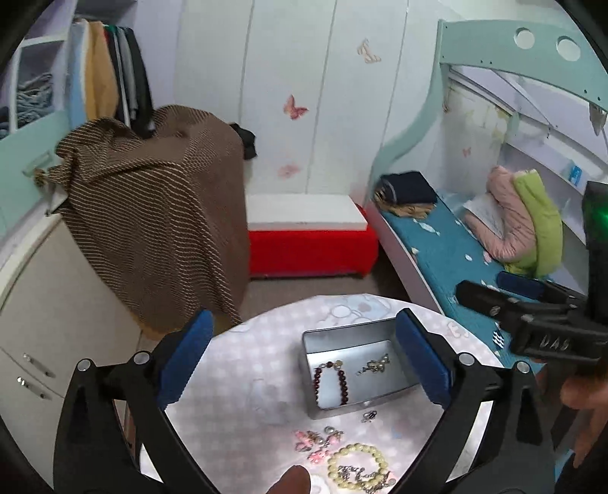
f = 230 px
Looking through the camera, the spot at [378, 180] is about 1.27 m away.
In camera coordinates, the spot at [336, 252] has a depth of 1.20 m.
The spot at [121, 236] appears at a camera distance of 0.50 m.
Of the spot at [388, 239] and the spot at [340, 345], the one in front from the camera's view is the spot at [340, 345].
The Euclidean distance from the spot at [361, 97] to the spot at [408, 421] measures 1.30 m.
